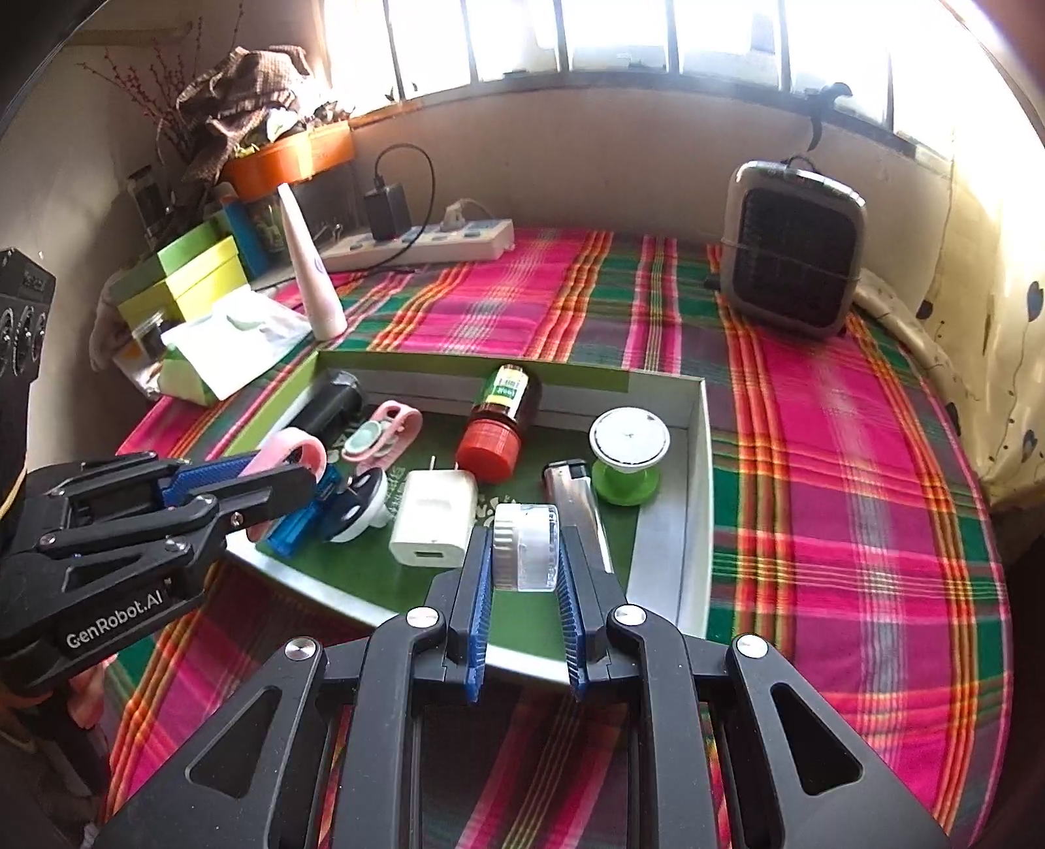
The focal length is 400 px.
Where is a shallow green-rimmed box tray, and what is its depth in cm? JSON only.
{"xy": [661, 541], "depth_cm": 16.4}
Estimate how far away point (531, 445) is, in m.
0.210
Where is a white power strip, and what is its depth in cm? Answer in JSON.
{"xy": [484, 240], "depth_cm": 38.9}
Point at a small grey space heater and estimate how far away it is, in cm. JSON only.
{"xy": [792, 243], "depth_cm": 22.2}
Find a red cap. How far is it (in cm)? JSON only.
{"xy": [488, 452], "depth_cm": 17.5}
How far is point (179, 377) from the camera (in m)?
0.264
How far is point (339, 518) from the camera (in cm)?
16.3
